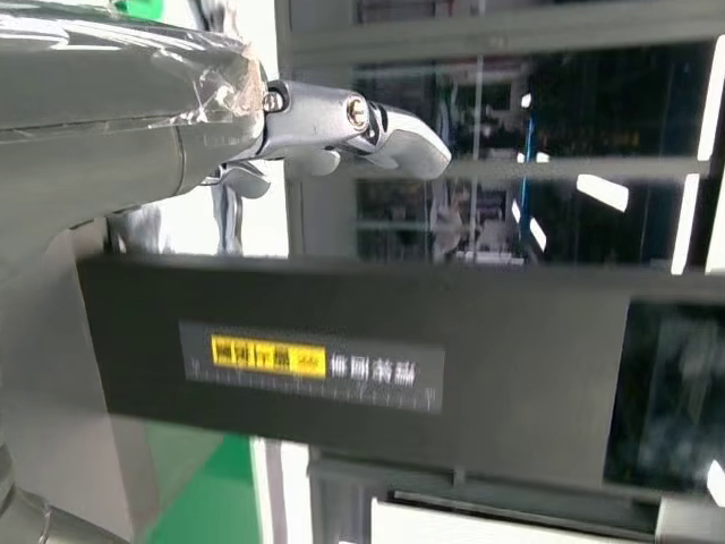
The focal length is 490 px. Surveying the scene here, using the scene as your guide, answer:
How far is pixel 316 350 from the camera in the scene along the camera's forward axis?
355mm

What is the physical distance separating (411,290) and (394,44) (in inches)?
89.44

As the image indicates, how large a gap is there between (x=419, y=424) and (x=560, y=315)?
12.3 cm

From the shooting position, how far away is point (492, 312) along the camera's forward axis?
314 mm

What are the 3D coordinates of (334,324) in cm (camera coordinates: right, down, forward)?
(-2.0, 3.7, 34.5)

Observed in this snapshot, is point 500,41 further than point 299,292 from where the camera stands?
Yes

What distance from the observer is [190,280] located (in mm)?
364

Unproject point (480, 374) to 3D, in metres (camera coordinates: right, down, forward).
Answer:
(0.077, 0.068, 0.329)

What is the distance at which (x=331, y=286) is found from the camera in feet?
1.106

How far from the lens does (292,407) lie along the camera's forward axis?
1.230 ft

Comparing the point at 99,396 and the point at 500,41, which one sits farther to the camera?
the point at 500,41

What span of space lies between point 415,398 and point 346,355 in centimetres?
5.7

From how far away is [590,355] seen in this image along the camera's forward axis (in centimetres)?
30.8

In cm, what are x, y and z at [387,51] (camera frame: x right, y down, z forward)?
(11.6, -104.6, 233.1)

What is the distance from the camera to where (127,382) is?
1.346 feet

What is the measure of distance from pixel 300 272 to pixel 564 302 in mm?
170

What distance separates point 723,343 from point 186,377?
36.8 centimetres

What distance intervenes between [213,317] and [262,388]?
0.067 m

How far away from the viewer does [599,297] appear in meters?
0.297

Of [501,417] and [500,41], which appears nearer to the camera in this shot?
[501,417]

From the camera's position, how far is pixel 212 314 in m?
0.369
